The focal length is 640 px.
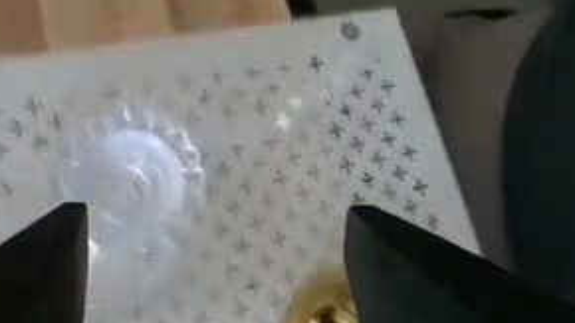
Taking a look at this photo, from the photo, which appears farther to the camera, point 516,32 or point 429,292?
point 516,32

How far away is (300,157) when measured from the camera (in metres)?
0.288

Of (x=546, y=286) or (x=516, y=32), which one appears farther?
(x=516, y=32)

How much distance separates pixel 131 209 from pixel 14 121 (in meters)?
0.059

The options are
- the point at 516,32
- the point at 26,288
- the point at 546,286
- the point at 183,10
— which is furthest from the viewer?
the point at 516,32

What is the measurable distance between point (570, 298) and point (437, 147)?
1.138 feet

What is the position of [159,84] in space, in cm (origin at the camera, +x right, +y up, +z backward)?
(-5.5, 3.3, -27.1)

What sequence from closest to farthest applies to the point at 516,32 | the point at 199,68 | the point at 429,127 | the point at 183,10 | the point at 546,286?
the point at 199,68 → the point at 429,127 → the point at 183,10 → the point at 546,286 → the point at 516,32

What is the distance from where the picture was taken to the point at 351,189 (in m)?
0.293

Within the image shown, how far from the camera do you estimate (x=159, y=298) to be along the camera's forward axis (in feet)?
0.814

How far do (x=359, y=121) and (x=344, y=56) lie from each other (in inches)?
1.27

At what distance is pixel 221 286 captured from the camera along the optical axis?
0.259 metres

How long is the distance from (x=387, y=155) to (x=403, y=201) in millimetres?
21

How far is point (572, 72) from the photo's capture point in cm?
63.5

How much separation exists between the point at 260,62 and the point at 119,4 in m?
0.203

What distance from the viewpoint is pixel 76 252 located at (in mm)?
90

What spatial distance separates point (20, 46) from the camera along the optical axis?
0.412 metres

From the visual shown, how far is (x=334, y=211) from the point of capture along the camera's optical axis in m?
0.287

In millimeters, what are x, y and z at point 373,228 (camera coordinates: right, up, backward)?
(12, -10, -99)

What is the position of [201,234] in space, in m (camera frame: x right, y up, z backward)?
(-0.036, -0.030, -0.262)

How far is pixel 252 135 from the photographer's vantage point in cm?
28.2

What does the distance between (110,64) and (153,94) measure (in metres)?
0.023
